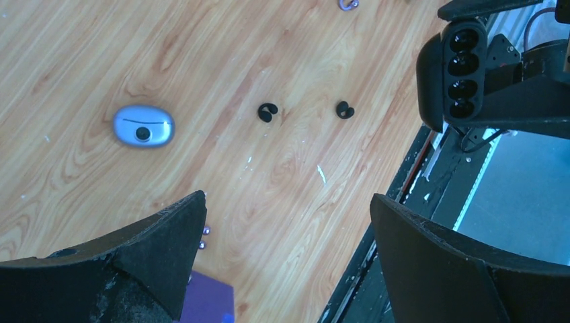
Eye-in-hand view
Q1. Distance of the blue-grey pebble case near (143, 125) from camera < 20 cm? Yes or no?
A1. No.

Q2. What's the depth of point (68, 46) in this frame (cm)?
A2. 30.7

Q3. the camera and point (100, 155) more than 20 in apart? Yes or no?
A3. No.

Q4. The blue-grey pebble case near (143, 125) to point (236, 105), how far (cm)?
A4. 11.2

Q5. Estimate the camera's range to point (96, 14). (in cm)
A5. 31.4

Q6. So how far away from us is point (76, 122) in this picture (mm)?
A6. 312

